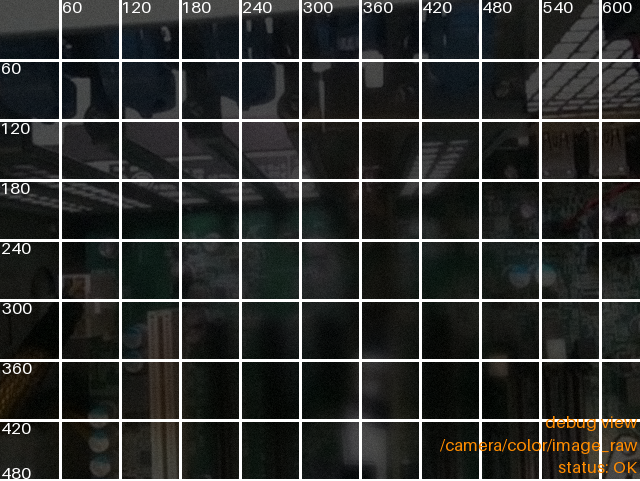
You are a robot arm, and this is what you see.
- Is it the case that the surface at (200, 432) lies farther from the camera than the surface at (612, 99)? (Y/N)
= Y.
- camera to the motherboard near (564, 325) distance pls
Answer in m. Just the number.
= 0.218
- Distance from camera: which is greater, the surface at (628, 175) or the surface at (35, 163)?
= surface at (628, 175)
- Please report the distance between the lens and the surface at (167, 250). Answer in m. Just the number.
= 0.231
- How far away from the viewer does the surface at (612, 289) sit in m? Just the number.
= 0.218
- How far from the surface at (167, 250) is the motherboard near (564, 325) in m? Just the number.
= 0.153
